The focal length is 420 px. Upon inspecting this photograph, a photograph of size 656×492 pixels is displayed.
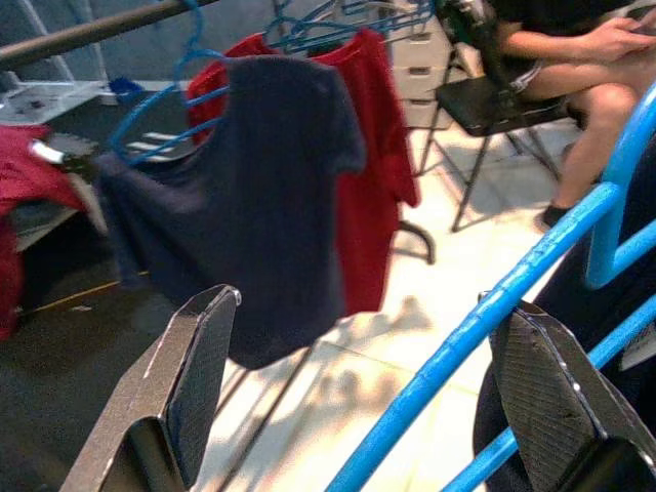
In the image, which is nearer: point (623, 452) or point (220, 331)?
point (623, 452)

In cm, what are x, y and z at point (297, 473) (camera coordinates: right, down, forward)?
(-7.9, 49.6, 91.8)

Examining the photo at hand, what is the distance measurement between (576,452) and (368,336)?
1124mm

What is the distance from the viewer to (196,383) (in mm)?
78

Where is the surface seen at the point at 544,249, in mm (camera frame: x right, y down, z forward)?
(52, 0, 104)

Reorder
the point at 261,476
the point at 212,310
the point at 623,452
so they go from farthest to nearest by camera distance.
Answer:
the point at 261,476 > the point at 212,310 > the point at 623,452

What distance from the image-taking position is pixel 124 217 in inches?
19.96

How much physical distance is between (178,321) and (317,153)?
46.2 cm

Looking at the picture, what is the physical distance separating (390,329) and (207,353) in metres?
1.126

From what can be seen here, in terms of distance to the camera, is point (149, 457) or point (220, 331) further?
point (220, 331)

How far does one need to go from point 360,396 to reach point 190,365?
1.022 meters

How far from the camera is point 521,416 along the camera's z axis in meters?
0.088

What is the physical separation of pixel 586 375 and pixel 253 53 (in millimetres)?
595

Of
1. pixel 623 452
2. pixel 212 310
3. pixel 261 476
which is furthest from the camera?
pixel 261 476

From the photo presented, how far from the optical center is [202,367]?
0.267 feet

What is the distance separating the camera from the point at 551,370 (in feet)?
0.256

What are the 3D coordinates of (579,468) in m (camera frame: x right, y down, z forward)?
(0.041, 0.037, 0.070)

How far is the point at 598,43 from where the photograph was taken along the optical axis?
1228 millimetres

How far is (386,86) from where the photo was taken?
656 mm

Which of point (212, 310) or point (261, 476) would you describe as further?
point (261, 476)

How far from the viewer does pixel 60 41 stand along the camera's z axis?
34.6 centimetres

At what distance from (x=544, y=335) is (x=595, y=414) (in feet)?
0.059

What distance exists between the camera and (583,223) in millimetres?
103
